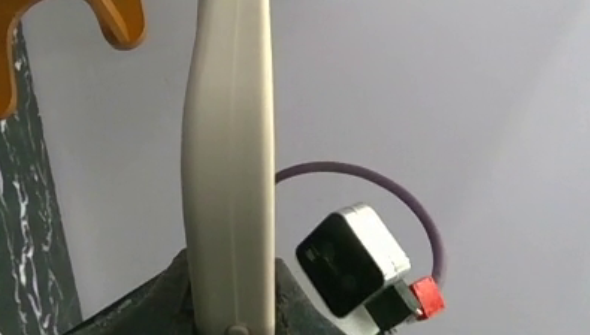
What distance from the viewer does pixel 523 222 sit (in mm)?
797

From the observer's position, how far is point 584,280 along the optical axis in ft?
2.61

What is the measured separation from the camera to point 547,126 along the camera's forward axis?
0.80 m

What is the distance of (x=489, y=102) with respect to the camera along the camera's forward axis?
2.631ft

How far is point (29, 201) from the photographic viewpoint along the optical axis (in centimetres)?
67.0

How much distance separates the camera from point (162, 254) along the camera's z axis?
2.620 ft

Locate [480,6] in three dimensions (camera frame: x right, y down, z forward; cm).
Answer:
(22.2, -19.3, 80.4)

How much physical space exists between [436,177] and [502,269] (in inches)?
5.36

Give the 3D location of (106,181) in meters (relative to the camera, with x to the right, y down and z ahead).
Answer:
(-0.238, 0.018, 0.799)

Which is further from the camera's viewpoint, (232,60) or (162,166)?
(162,166)

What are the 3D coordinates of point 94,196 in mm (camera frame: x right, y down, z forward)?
(-253, 37, 797)

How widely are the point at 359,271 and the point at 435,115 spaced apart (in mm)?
537

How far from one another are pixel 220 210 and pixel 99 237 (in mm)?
751

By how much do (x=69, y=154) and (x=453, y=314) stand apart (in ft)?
1.68

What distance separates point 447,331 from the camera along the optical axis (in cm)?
79.6

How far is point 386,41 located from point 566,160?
25.9cm

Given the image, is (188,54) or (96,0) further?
(188,54)

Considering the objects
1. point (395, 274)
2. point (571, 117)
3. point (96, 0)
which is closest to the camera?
point (395, 274)

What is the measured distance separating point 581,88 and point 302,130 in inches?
13.21

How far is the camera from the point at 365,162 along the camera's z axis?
2.650 feet

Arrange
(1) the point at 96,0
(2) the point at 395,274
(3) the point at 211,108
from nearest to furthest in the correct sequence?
(3) the point at 211,108, (2) the point at 395,274, (1) the point at 96,0

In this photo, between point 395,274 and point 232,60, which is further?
point 395,274

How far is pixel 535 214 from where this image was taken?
2.616 ft
